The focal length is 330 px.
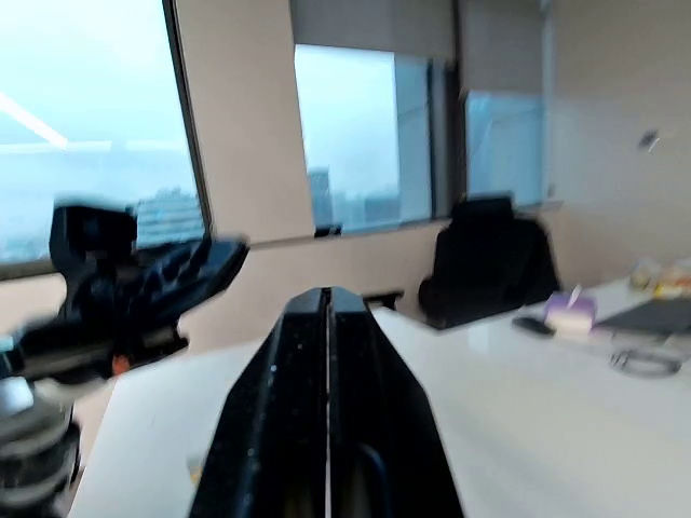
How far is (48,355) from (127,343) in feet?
0.118

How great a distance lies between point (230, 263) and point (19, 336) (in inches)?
4.28

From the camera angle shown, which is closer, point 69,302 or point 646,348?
point 69,302

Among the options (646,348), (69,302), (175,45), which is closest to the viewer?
(69,302)

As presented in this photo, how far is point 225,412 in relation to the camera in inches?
2.37

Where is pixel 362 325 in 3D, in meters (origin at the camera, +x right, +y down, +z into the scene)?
(0.006, 0.011, 0.072)

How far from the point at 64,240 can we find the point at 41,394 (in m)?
0.092

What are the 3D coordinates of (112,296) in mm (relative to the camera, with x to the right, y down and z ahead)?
(-129, 11, 191)

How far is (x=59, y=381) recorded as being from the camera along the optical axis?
187 mm

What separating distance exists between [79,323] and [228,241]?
0.092m

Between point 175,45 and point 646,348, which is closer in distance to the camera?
point 646,348

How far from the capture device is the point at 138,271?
0.201m

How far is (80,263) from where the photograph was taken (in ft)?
0.638

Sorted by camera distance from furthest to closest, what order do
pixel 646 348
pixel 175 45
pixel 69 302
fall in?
1. pixel 175 45
2. pixel 646 348
3. pixel 69 302

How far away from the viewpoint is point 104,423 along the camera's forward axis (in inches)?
23.96

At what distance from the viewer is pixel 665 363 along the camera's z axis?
25.05 inches

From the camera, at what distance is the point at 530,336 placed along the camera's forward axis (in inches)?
31.68

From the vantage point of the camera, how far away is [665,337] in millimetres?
728

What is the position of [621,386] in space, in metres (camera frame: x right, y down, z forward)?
(0.510, 0.195, 0.583)

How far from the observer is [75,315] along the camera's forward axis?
0.181m

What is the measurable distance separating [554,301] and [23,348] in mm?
998

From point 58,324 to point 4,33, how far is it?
5.378 feet
